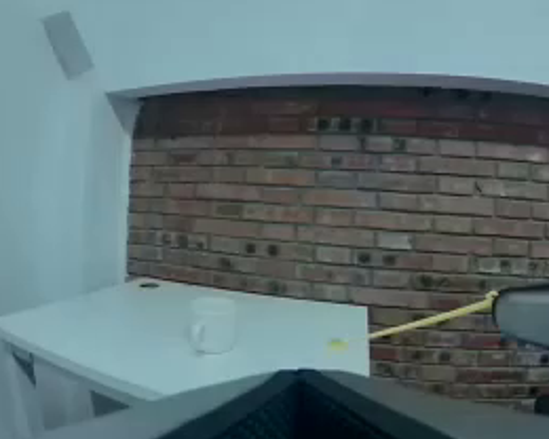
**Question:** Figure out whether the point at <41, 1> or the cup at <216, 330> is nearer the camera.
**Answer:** The closer one is the cup at <216, 330>.

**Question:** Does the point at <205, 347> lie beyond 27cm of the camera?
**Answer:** Yes

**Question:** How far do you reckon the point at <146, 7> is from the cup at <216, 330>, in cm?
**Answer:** Close to 104.6cm.

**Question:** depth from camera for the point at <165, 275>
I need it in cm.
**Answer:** About 107.9cm from the camera.

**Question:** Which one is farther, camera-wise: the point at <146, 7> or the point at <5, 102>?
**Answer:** The point at <146, 7>, I'd say.

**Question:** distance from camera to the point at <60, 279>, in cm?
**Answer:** 96.3cm from the camera.

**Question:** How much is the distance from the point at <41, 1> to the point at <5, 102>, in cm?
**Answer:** They're about 36.7cm apart.

